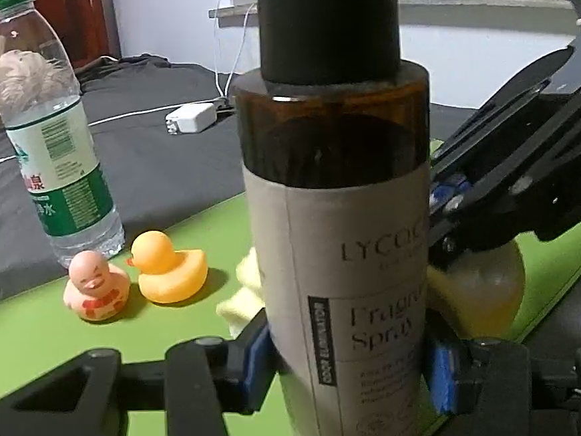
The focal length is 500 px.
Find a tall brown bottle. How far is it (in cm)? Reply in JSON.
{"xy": [334, 114], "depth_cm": 9.1}
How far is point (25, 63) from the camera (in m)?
0.283
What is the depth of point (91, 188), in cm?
33.9
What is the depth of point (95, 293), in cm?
27.2
